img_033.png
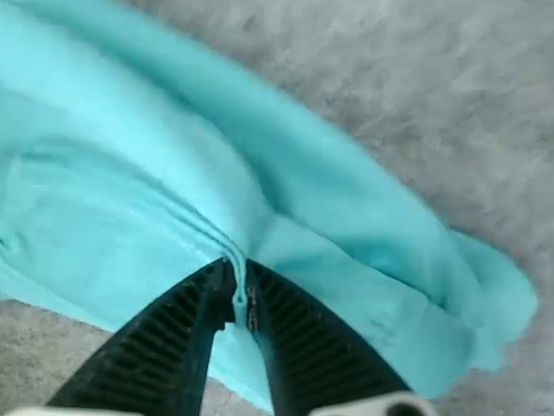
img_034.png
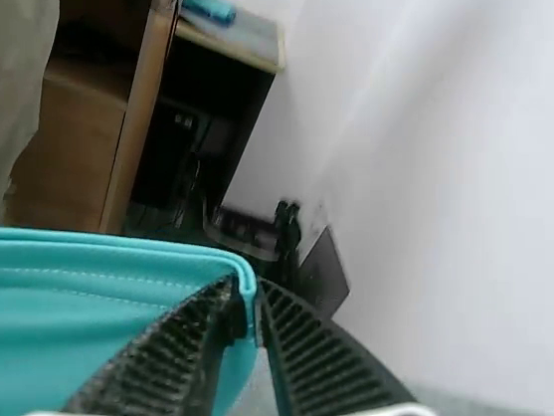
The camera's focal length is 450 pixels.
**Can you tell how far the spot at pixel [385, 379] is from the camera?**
9.0cm

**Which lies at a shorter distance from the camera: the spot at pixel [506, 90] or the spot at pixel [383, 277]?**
the spot at pixel [506, 90]

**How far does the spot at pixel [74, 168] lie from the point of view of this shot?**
78.1cm

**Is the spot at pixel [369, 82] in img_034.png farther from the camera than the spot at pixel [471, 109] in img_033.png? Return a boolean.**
true

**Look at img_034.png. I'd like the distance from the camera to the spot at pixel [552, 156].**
56.3cm

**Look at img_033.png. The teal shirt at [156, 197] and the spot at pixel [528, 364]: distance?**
18.5cm

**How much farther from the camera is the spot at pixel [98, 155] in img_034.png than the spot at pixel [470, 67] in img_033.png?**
61.6cm

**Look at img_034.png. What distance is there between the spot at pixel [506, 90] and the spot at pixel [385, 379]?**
66.4cm

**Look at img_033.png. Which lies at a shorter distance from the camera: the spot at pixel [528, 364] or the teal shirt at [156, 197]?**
the teal shirt at [156, 197]

